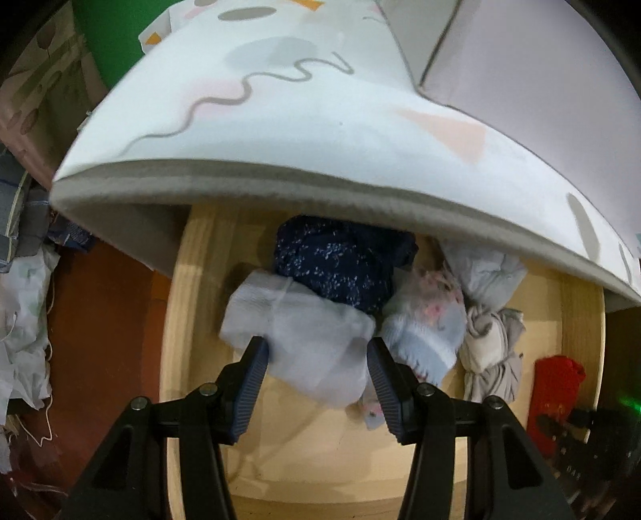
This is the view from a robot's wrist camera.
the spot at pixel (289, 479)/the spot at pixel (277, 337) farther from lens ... The spot at pixel (289, 479)
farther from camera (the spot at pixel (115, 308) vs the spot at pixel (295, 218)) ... The spot at pixel (115, 308)
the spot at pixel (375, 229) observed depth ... 17.1 cm
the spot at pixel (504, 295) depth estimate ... 16.3 cm
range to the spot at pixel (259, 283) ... 14.1 cm
